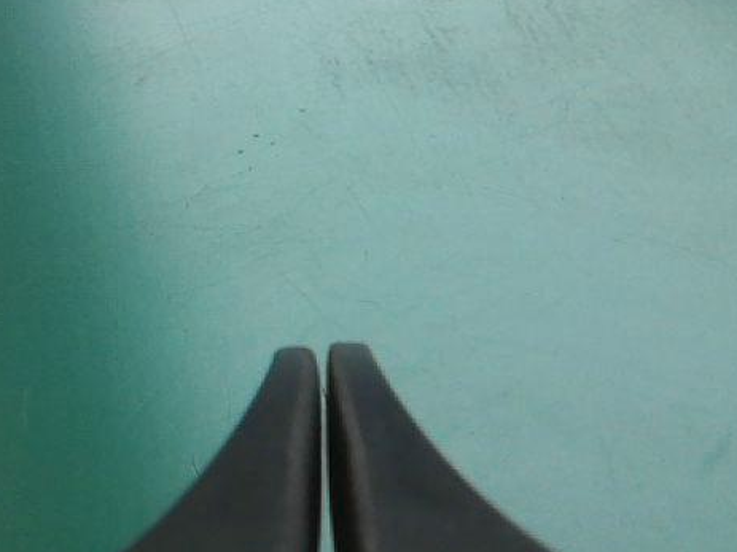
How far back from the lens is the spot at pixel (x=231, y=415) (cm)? 30.6 centimetres
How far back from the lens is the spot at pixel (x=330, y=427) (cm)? 10.2 centimetres
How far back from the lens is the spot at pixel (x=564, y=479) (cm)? 29.8 centimetres
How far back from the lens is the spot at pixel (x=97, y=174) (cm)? 37.4 centimetres
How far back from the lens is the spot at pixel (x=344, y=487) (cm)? 9.0 centimetres
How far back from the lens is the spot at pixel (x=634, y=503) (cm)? 29.4 centimetres
